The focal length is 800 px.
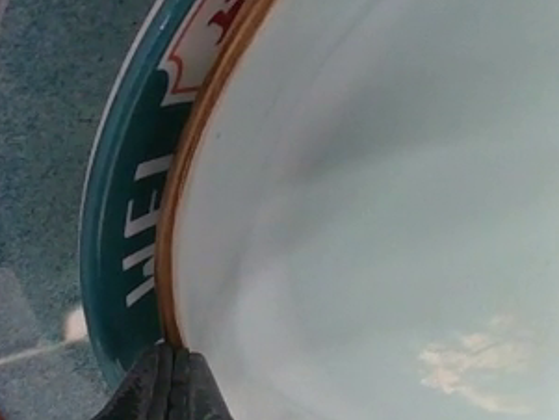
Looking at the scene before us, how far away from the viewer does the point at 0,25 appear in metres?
0.108

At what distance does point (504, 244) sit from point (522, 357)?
36mm

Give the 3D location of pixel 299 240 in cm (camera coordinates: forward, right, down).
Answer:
(14.8, 0.3, 0.6)

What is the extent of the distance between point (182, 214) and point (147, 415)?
39 mm

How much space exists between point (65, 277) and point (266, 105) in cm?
4.5

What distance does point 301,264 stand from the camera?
0.153m

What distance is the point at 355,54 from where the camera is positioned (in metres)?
0.126

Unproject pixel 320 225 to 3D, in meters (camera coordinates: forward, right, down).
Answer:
(0.148, 0.007, 0.003)

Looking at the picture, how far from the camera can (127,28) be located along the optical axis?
0.113 meters

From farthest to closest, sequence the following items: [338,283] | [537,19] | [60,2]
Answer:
[338,283] → [537,19] → [60,2]

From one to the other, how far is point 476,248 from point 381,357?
0.105ft

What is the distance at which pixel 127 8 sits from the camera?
0.367ft

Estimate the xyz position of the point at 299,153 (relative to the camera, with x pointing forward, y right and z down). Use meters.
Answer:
(0.135, 0.003, -0.009)

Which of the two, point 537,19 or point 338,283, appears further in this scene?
point 338,283

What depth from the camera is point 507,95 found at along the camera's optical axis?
14.2 centimetres

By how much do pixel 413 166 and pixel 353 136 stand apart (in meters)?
0.015

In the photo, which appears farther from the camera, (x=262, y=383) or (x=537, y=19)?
(x=262, y=383)

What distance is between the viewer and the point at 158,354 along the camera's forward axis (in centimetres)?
13.4

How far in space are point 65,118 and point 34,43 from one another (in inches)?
0.48

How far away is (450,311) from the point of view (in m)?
0.172

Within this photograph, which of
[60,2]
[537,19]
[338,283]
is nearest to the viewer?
[60,2]

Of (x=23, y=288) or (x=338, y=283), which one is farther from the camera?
(x=338, y=283)

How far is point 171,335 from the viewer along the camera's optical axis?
14.7cm
